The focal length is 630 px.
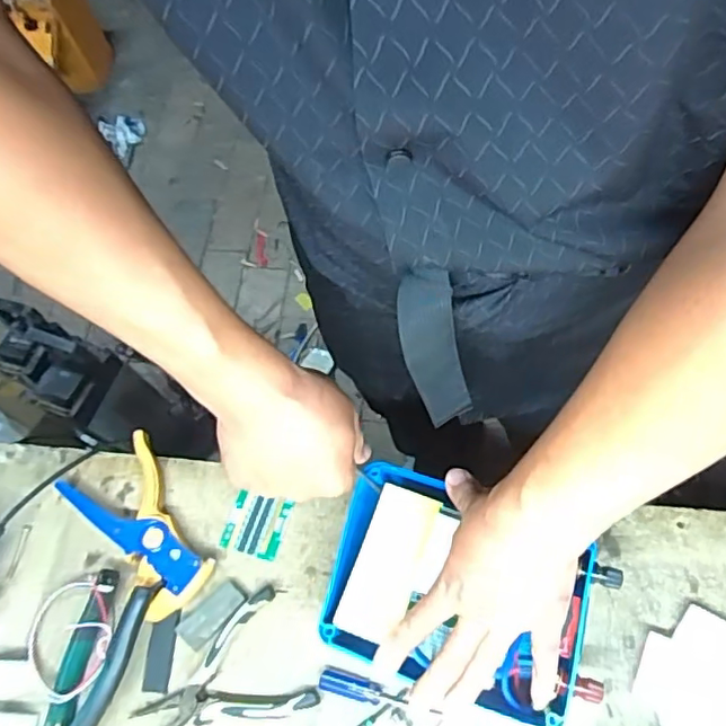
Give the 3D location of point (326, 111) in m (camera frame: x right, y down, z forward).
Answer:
(-0.012, -0.092, 0.236)

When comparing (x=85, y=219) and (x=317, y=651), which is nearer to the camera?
(x=85, y=219)

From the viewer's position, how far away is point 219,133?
5.852ft

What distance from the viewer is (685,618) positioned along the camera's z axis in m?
0.51

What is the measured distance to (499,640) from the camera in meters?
0.43

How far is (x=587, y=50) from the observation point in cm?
18.7

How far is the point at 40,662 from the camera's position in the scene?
1.897 ft

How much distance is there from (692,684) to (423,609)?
23.8cm

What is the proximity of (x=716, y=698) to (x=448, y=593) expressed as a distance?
0.797ft

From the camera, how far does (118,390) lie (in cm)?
116.0

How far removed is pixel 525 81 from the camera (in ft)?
0.69

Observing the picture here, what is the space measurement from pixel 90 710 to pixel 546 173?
0.54m

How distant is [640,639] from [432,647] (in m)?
0.19

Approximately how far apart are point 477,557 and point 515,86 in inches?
11.34

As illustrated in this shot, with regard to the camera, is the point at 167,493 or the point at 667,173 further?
the point at 167,493

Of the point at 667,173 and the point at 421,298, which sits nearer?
the point at 667,173

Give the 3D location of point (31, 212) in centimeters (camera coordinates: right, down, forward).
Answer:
(-14.8, -6.8, 30.8)

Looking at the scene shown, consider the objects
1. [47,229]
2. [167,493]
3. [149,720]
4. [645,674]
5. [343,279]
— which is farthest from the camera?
[167,493]

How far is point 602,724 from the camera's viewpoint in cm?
49.5

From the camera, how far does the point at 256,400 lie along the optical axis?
0.39 metres

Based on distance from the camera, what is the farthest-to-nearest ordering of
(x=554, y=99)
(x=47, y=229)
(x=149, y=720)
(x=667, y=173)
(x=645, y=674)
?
(x=149, y=720)
(x=645, y=674)
(x=47, y=229)
(x=667, y=173)
(x=554, y=99)

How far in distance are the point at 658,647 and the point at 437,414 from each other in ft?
0.94

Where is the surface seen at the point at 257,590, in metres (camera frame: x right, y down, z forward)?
(-0.089, 0.202, 0.573)
